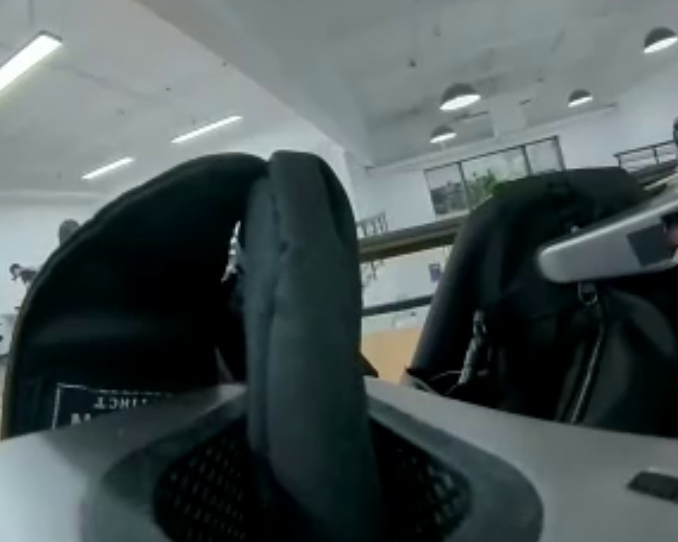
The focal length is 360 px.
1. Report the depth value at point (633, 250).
18.7 cm.
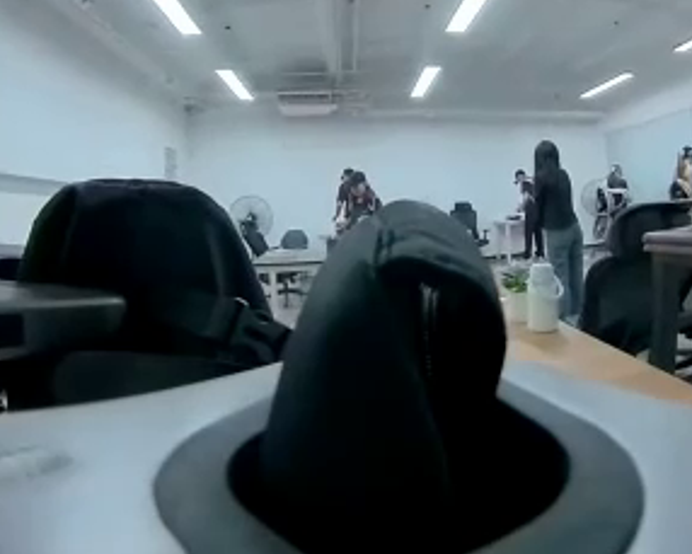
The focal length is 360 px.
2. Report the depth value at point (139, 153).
466.6 cm.
